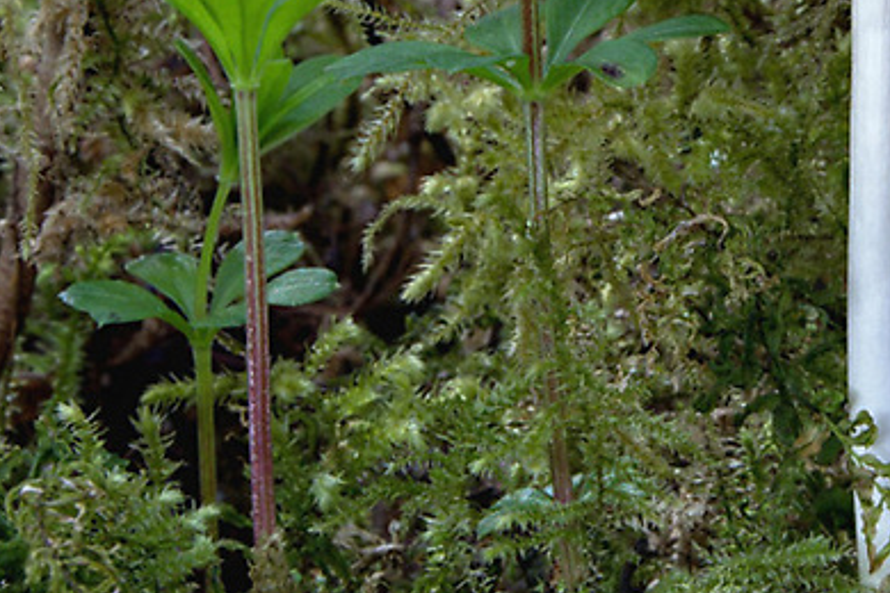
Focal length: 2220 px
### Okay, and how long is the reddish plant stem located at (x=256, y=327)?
roughly 1.6 inches

